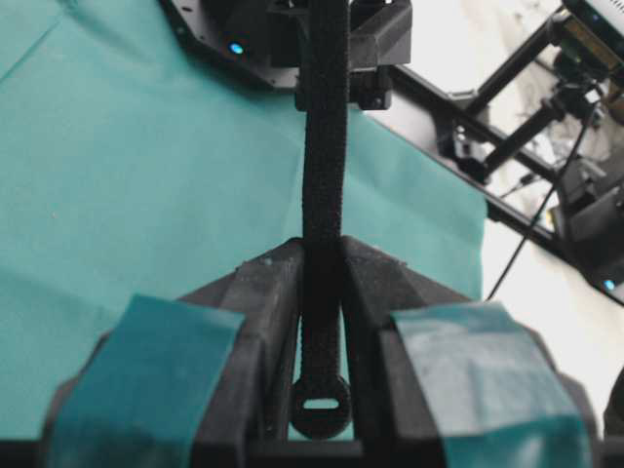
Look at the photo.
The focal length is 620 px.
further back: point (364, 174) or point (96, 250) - Point (364, 174).
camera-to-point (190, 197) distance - 49.5 cm.
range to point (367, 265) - 11.7 cm.
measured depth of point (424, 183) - 70.2 cm.
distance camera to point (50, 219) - 41.2 cm.
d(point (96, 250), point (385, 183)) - 34.0 cm.
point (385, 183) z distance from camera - 66.2 cm.
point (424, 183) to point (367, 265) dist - 60.1 cm.
